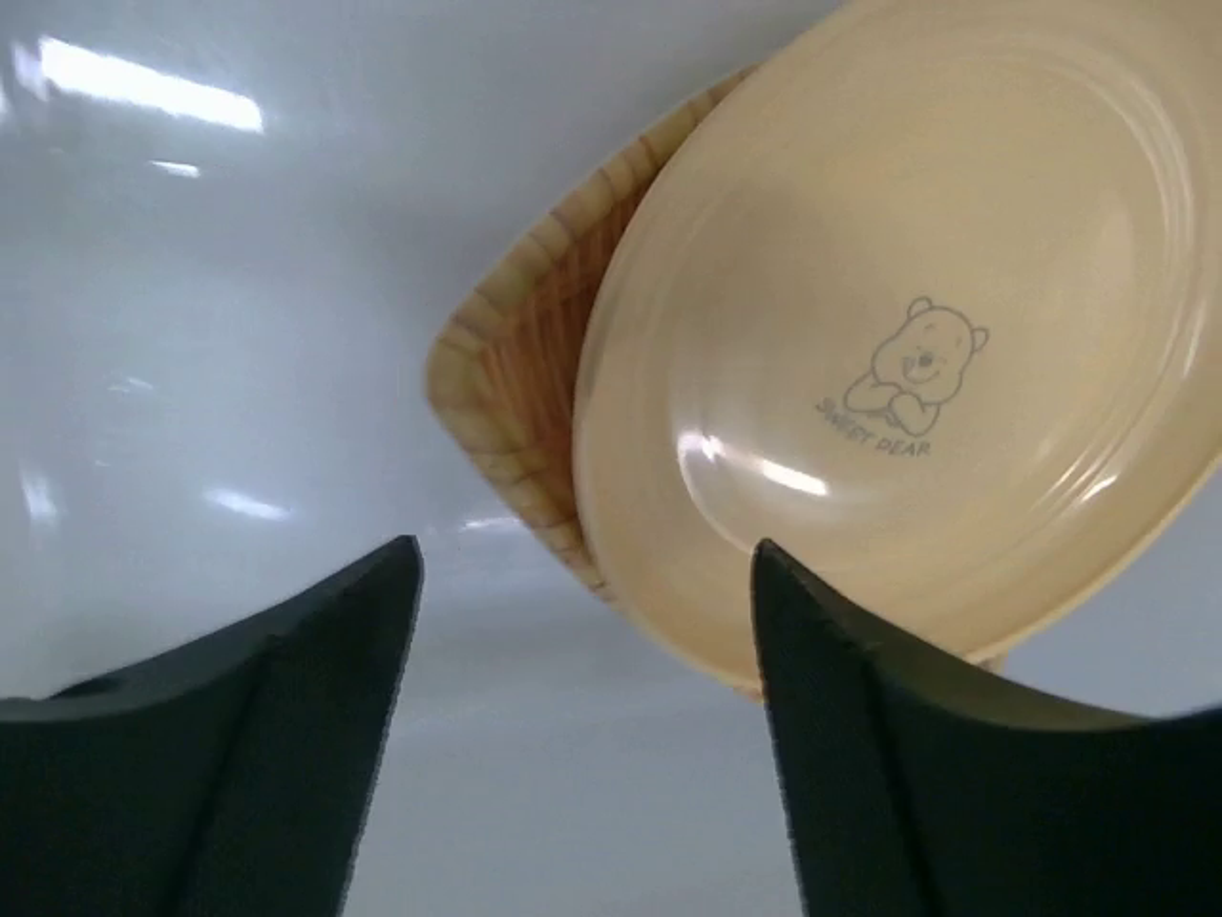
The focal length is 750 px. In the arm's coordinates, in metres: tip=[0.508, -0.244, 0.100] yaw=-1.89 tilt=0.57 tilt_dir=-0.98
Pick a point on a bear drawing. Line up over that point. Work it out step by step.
Bear drawing: at (913, 377)
Going straight down, the gripper lands at: (530, 471)
Gap right in the picture: about 0.109 m
Gap up in the picture: about 0.013 m
Picture right, in the arm's axes = (cos(yaw), sin(yaw)) = (cos(-1.89), sin(-1.89)) = (-0.314, -0.949)
Picture up, in the arm's axes = (-sin(yaw), cos(yaw)) = (0.949, -0.314)
Move = gap right * picture right + gap up * picture up = 0.109 * (-0.314, -0.949) + 0.013 * (0.949, -0.314) = (-0.022, -0.108) m
Target = tip + move = (0.508, -0.244) + (-0.022, -0.108) = (0.486, -0.352) m
Length of the move = sqrt((-0.022)^2 + (-0.108)^2) = 0.110 m
Lined up to begin with (within 0.02 m)? 0.110 >= 0.02, so no
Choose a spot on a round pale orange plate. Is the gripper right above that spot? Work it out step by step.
Round pale orange plate: at (905, 339)
Going straight down, the gripper lands at: (530, 471)
Gap right in the picture: about 0.105 m
Gap up in the picture: about 0.024 m
Picture right, in the arm's axes = (cos(yaw), sin(yaw)) = (cos(-1.89), sin(-1.89)) = (-0.314, -0.949)
Picture up, in the arm's axes = (-sin(yaw), cos(yaw)) = (0.949, -0.314)
Move = gap right * picture right + gap up * picture up = 0.105 * (-0.314, -0.949) + 0.024 * (0.949, -0.314) = (-0.010, -0.107) m
Target = tip + move = (0.508, -0.244) + (-0.010, -0.107) = (0.498, -0.351) m
Length of the move = sqrt((-0.010)^2 + (-0.107)^2) = 0.107 m
Lined up (within 0.02 m)? 0.107 >= 0.02, so no
